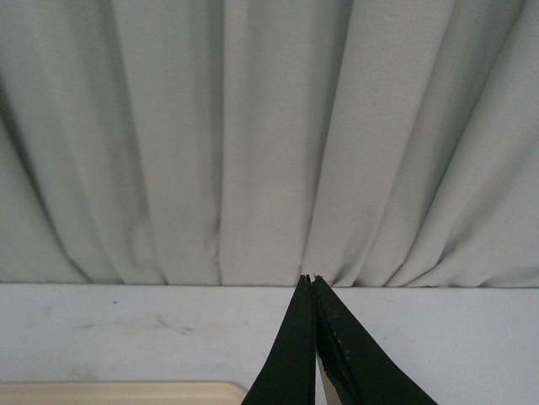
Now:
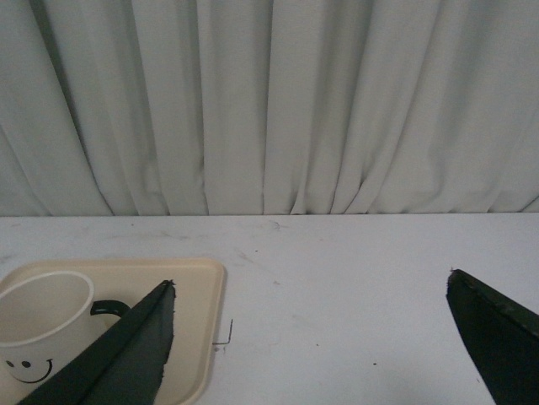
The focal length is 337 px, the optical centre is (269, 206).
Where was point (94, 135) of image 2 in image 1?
[55, 185]
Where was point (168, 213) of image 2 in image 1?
[165, 283]
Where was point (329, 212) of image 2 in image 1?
[385, 284]
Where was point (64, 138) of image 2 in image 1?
[8, 190]
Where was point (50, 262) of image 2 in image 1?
out of view
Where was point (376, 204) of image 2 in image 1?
[452, 279]
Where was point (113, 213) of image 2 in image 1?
[89, 281]
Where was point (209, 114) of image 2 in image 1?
[233, 163]
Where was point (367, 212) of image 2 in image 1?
[437, 285]
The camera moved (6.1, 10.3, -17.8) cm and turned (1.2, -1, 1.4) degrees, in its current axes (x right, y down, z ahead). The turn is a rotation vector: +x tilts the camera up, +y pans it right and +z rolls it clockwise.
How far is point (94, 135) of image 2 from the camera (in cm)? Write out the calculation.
Match in image 1: (55, 185)
Lens distortion: small
With the camera's turn undone = (55, 185) rotated by (-1.2, 1, -1.4) degrees = (63, 197)
Shift in y = 197 - 135 = 62 px
Pixels from centre = 197 - 206 = -9 px
Depth = (focal length × move down - pixels from centre × move ahead) / shift = (337 × 10.3 - (-9) × (-17.8)) / 62 = (3471.1 - 160.2) / 62 = 3310.9 / 62 = 53.4 cm
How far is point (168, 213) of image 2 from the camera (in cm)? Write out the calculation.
Match in image 1: (165, 283)
Lens distortion: small
With the camera's turn undone = (165, 283) rotated by (-1.2, 1, -1.4) degrees = (173, 292)
Shift in y = 292 - 213 = 79 px
Pixels from centre = 292 - 206 = 86 px
Depth = (focal length × move down - pixels from centre × move ahead) / shift = (337 × 10.3 - 86 × (-17.8)) / 79 = (3471.1 - (-1530.8)) / 79 = 5001.9 / 79 = 63.3 cm
